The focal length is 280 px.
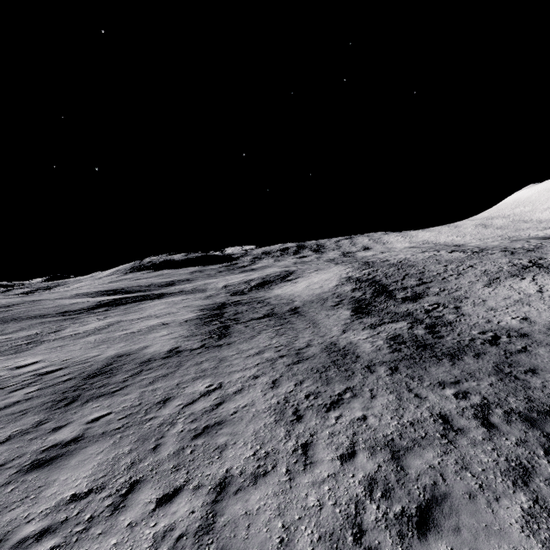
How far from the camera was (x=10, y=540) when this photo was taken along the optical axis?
5.21 metres

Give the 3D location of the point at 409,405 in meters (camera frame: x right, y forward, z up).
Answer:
(4.23, 8.66, -4.10)

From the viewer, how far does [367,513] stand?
203 inches

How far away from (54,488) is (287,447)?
5574 millimetres

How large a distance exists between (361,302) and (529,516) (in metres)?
22.0

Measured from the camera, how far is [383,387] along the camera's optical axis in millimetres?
9977

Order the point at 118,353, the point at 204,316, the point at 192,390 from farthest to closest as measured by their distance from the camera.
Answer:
1. the point at 204,316
2. the point at 118,353
3. the point at 192,390

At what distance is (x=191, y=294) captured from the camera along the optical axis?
44562mm

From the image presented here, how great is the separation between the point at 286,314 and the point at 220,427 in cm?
1603

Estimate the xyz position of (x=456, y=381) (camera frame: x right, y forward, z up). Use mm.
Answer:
(6635, 10039, -3874)

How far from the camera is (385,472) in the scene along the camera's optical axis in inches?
240

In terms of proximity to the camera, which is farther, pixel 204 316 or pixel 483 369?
pixel 204 316

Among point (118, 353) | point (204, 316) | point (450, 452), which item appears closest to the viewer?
point (450, 452)

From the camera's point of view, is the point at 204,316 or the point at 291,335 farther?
the point at 204,316

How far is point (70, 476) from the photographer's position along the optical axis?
268 inches

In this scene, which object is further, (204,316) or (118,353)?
(204,316)

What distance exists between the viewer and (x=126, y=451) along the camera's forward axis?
7.58 meters

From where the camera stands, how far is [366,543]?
4617 millimetres

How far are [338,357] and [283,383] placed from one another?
3712 millimetres

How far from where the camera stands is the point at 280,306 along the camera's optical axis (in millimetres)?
27422

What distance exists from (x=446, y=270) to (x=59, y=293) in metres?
83.9

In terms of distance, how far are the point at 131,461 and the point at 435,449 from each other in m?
7.66

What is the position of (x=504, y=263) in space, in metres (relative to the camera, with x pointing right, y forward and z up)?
(30.07, 35.97, 1.52)
